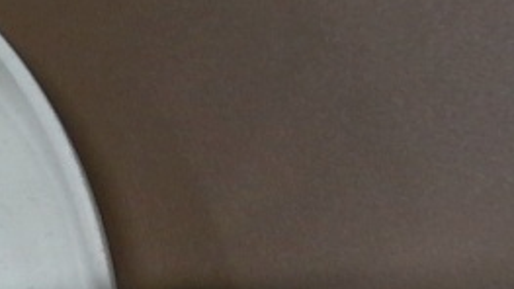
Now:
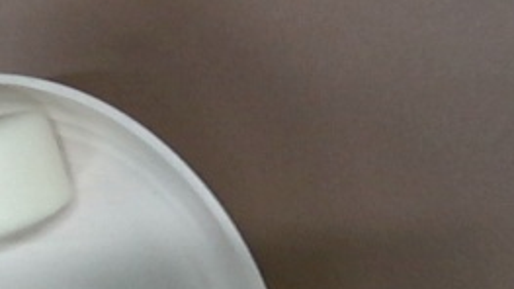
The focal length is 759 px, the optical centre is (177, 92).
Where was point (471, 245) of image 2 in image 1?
[408, 196]
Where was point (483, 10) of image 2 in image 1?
out of view
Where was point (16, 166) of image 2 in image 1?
out of view
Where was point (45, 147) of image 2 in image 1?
out of view
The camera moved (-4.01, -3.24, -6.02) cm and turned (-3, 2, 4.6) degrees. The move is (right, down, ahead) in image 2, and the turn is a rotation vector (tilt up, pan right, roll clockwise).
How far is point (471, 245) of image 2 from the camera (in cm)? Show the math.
Same point in image 1: (408, 196)
Lens distortion: small
Without the rotation = (408, 196) rotated by (3, -2, -4.6) degrees = (384, 137)
Shift in y = 137 - 245 = -108 px
Pixels from centre = 137 - 92 = 45 px
Depth = (focal length * move down - pixels from centre * move ahead) / shift = (759 * (-3.24) - 45 * (-6.02)) / (-108) = (-2459.16 - (-270.9)) / (-108) = -2188.26 / (-108) = 20.3 cm
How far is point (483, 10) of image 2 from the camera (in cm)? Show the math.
Same point in image 1: out of view, so can't triangulate
Depth: about 20.2 cm
